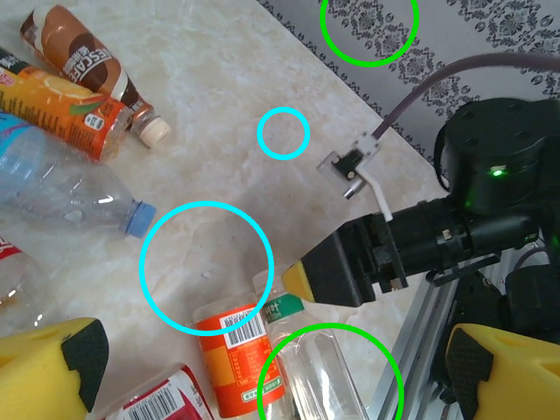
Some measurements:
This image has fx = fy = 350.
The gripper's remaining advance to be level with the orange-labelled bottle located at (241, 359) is 11.8 cm.
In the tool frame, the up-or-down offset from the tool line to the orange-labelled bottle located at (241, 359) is 14.5 cm down.
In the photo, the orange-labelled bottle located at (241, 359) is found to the left of the gripper.
